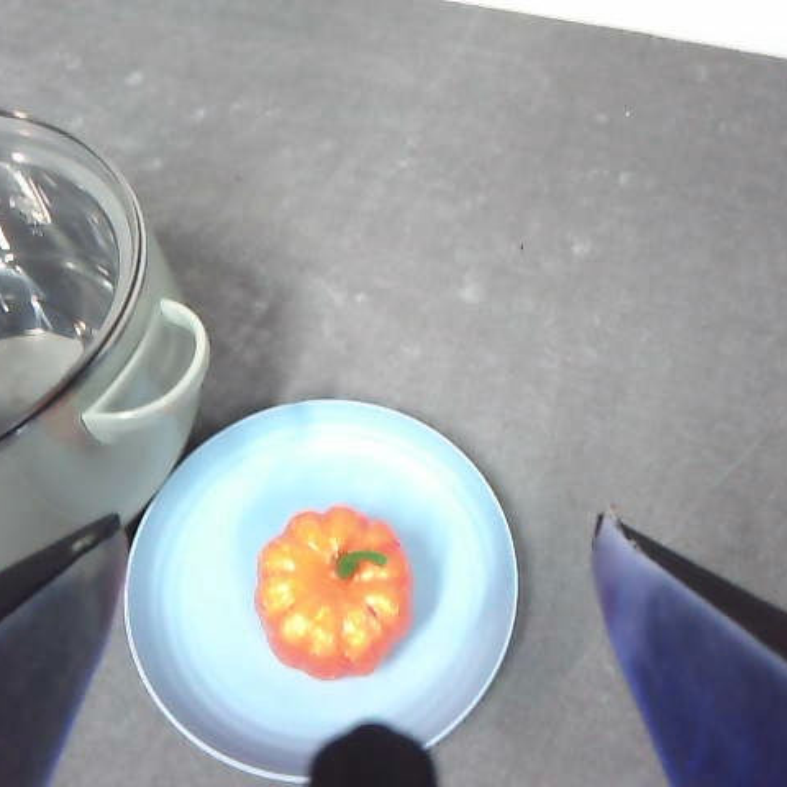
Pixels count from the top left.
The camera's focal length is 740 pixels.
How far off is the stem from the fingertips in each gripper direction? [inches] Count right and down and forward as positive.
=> (-0.2, 4.8, 6.7)
